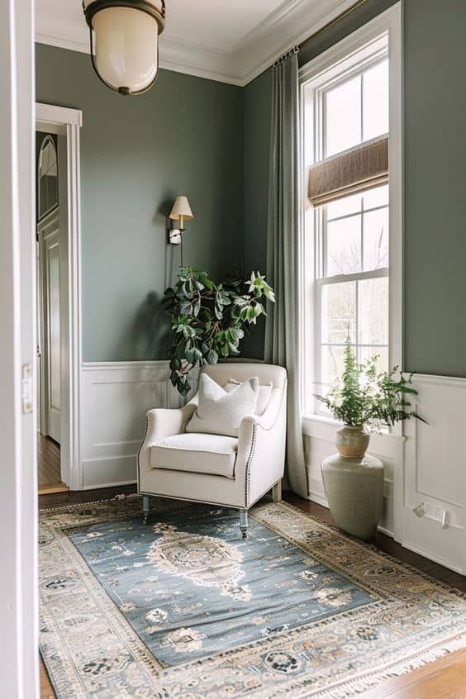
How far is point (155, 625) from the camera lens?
214 centimetres

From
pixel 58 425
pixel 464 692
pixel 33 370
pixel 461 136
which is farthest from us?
pixel 58 425

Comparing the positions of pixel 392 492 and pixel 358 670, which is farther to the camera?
pixel 392 492

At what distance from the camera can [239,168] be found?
14.6ft

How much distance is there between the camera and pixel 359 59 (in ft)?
11.1

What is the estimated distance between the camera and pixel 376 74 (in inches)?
130

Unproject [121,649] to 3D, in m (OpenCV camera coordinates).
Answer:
(-0.38, 1.04, 1.98)

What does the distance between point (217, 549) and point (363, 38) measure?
288cm

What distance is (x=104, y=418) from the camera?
13.1ft

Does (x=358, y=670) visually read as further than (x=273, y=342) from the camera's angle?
No

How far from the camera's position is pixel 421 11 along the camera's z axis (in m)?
2.81

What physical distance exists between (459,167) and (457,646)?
1992 mm

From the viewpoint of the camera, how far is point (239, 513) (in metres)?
3.43

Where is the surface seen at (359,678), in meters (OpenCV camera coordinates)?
(0.40, 1.04, 1.81)

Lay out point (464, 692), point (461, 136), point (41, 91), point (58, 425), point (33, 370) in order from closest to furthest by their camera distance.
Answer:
1. point (33, 370)
2. point (464, 692)
3. point (461, 136)
4. point (41, 91)
5. point (58, 425)

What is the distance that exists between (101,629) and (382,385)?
5.58 ft

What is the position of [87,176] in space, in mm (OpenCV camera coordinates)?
(-990, -1175, 3891)

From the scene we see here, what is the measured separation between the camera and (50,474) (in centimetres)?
427

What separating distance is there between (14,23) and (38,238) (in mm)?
5487

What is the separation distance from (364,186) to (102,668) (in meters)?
2.69

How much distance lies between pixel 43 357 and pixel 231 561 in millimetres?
3770

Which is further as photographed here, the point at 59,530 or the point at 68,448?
the point at 68,448

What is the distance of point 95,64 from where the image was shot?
2.19m
